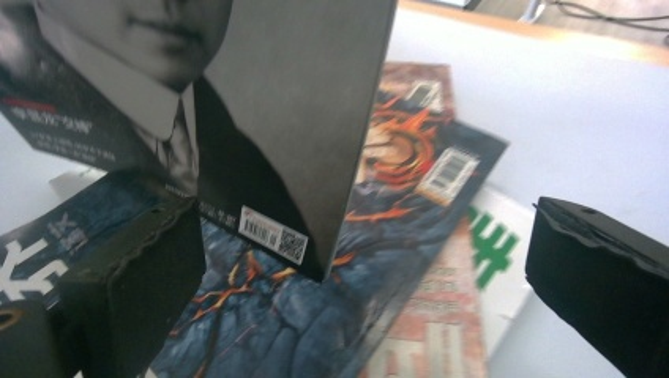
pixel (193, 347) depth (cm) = 14.4
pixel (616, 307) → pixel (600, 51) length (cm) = 39.7
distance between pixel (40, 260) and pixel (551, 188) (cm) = 29.9
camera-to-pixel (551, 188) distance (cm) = 22.4
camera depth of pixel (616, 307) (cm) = 6.3
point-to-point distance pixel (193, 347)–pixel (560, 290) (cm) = 13.7
